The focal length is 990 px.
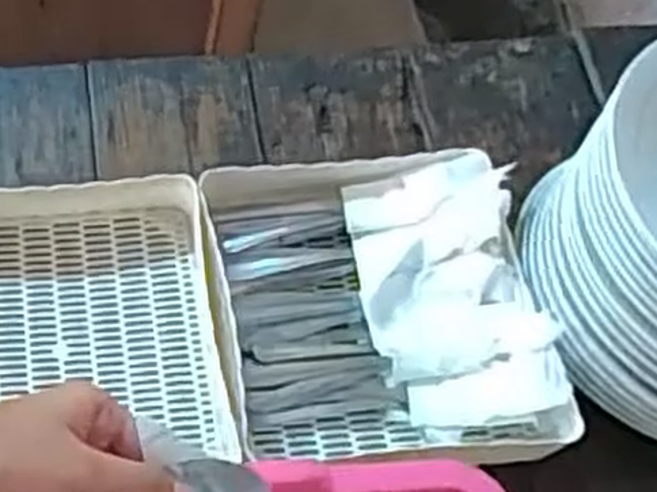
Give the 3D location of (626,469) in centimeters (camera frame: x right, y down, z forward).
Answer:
(17.8, 14.0, 72.6)

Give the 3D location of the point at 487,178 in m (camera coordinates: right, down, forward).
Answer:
(0.103, -0.049, 0.745)

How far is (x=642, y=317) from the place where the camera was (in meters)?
0.681

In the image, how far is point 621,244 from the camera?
0.688 m

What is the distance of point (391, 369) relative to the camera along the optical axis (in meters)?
0.720

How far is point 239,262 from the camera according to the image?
73.5 cm

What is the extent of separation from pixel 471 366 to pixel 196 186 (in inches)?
8.56

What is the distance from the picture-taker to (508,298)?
2.378ft

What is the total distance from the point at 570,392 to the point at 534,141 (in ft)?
0.790

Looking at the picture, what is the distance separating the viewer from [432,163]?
757 millimetres

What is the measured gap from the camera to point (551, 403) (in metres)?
0.699

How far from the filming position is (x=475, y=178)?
29.46 inches

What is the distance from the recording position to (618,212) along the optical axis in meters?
0.691

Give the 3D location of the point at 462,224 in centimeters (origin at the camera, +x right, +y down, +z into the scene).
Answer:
(8.5, -1.7, 74.1)

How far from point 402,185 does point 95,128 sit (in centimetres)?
23.6

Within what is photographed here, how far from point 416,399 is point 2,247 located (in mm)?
310

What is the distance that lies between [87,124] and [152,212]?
99 millimetres
